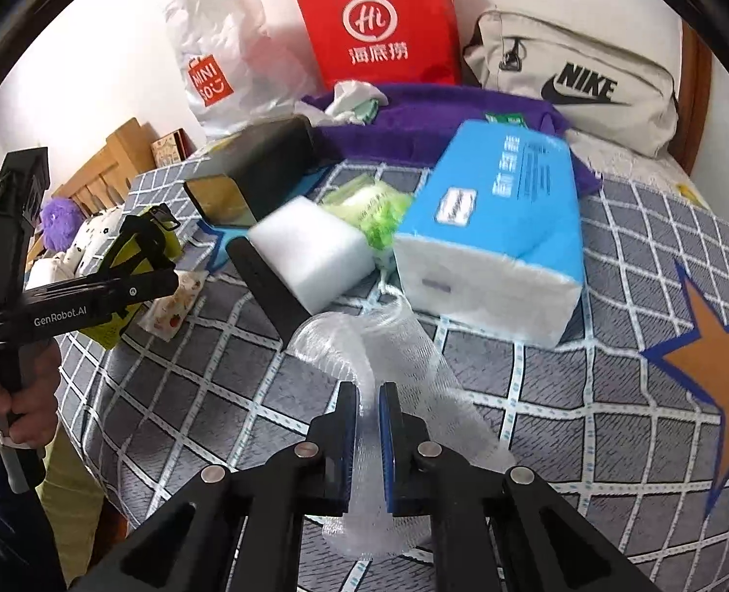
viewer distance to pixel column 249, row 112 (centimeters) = 42.8
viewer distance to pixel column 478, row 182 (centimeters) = 13.9
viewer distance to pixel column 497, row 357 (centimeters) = 13.9
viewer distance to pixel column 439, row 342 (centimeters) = 15.1
